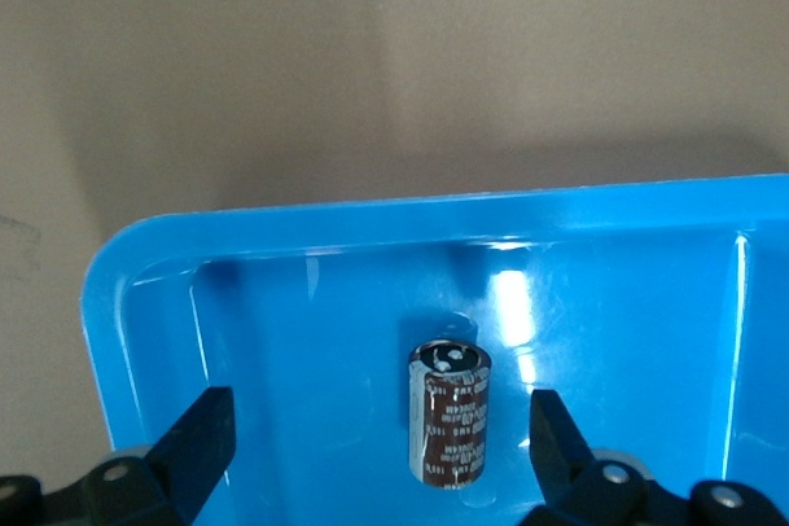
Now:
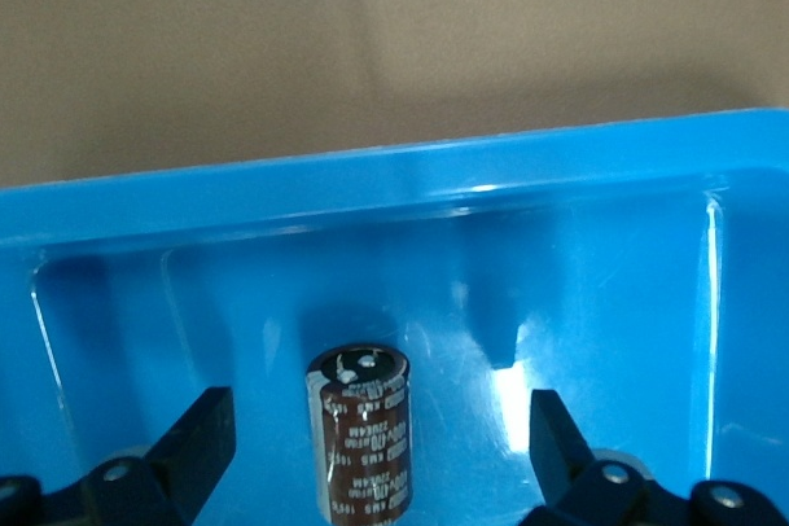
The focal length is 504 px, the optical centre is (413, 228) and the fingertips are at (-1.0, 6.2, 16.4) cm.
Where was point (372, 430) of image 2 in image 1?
[464, 409]
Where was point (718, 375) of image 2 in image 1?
[738, 384]
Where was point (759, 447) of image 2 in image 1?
[769, 449]
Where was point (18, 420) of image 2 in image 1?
[180, 389]
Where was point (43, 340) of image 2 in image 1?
[195, 327]
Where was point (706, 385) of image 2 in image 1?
[727, 392]
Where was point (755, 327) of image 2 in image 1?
[773, 345]
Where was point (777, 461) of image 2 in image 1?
[784, 463]
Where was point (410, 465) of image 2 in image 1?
[485, 439]
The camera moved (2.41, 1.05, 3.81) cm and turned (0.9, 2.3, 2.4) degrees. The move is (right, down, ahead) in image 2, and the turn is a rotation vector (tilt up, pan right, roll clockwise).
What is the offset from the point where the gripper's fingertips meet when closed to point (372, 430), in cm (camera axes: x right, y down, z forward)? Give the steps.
In image 1: (464, 409)
Lens distortion: small
Corrected for the turn = (464, 409) rotated by (-0.9, -2.3, -2.4) degrees = (452, 415)
Disparity in x = 452 - 372 = 80 px
Pixels from centre = 452 - 413 = 39 px
Depth = (focal length * move right - pixels from centre * move ahead) / disparity = (504 * 2.41 - 39 * 3.81) / 80 = (1214.64 - 148.59) / 80 = 1066.05 / 80 = 13.3 cm
Right of the camera = (x - centre x) * depth / focal length = (372 - 413) * 13.3 / 504 = -1.1 cm
Down from the camera = (y - centre y) * depth / focal length = (430 - 228) * 13.3 / 504 = 5.3 cm
Offset = (right, down, depth) - fingertips = (-1.1, 5.3, 13.3) - (-1.0, 6.2, 16.4) = (-0.1, -0.9, -3.1) cm
Would closing now pinch that exact spot? maybe
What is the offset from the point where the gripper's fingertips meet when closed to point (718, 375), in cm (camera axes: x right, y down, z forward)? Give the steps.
In image 1: (738, 384)
Lens distortion: small
Corrected for the turn = (738, 384) rotated by (-0.9, -2.3, -2.4) degrees = (718, 376)
Disparity in y = 376 - 375 = 1 px, too small to triangulate
Estimated depth: about 16.8 cm
Right of the camera = (x - centre x) * depth / focal length = (718 - 413) * 16.8 / 504 = 10.2 cm
Down from the camera = (y - centre y) * depth / focal length = (375 - 228) * 16.8 / 504 = 4.9 cm
Offset = (right, down, depth) - fingertips = (10.2, 4.9, 16.8) - (-1.0, 6.2, 16.4) = (11.2, -1.3, 0.4) cm
Would closing now pinch that exact spot? no
